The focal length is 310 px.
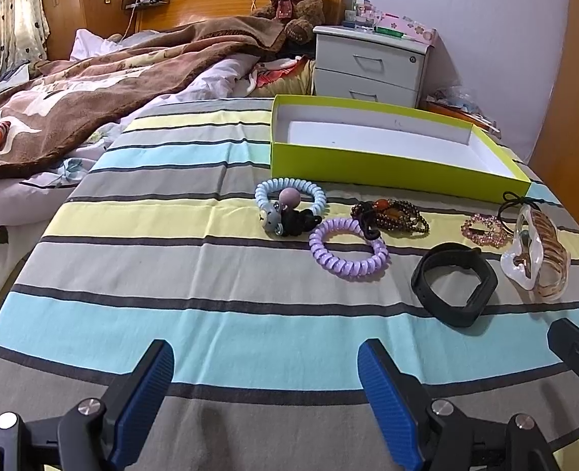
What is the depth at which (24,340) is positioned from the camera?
13.1cm

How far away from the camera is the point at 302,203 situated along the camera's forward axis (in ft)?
0.79

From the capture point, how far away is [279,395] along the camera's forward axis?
0.429 feet

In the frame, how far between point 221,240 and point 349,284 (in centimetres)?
8.8

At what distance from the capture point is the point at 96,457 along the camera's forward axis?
0.05m

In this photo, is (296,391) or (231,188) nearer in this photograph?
(296,391)

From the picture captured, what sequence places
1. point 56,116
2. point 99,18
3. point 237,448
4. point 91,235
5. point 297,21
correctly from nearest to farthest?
point 237,448
point 91,235
point 56,116
point 297,21
point 99,18

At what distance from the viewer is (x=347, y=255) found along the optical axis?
20.3 centimetres

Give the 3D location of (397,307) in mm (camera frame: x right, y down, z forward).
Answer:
(64, 41, 173)

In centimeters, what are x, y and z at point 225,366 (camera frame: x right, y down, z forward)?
(-3.1, 6.3, 13.9)

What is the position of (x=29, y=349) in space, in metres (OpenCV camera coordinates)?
(-0.153, 0.065, 0.127)

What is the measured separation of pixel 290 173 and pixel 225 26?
1080 millimetres

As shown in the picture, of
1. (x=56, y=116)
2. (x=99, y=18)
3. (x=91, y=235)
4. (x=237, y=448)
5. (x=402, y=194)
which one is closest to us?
(x=237, y=448)

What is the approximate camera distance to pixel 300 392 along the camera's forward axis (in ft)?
0.44

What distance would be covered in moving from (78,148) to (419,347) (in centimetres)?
57.5

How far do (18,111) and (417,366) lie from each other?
117.6 centimetres

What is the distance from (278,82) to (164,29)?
130.6 cm

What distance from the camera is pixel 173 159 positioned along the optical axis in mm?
288

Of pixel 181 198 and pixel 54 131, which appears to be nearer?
pixel 181 198

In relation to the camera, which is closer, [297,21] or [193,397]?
[193,397]

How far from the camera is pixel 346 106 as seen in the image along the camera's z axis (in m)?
0.36

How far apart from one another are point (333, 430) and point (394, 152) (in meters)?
0.29

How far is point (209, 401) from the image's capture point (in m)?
0.12
